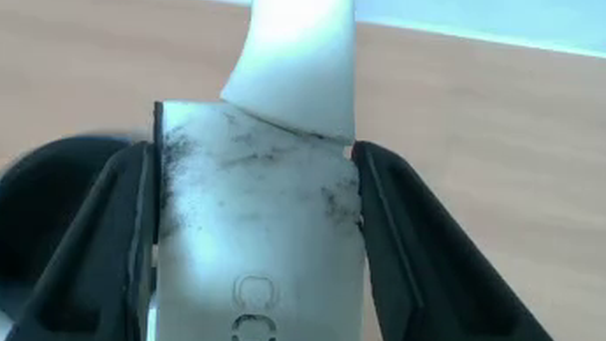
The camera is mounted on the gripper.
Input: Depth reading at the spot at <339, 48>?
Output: 151 mm
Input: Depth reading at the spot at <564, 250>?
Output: 569 mm
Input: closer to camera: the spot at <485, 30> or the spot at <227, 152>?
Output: the spot at <227, 152>
